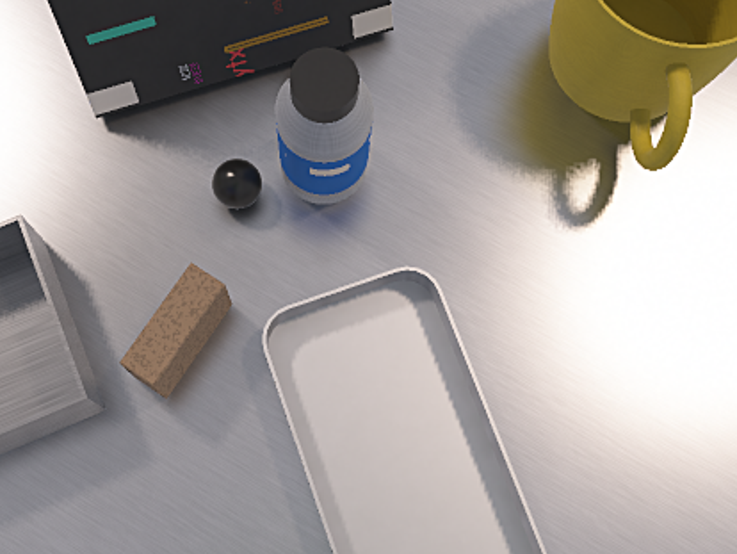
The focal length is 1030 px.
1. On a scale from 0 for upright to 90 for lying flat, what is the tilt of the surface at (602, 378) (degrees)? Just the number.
90
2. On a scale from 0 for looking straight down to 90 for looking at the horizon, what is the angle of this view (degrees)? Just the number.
15
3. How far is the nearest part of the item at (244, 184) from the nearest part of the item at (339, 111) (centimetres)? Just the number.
1
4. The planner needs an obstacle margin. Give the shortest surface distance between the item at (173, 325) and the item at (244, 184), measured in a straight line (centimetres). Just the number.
4
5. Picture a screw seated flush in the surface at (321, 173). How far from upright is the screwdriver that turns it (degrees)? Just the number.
90
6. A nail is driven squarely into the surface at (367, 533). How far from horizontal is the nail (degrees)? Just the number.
90
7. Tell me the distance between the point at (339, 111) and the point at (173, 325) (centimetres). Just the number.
12
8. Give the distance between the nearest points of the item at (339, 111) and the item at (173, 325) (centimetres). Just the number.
7
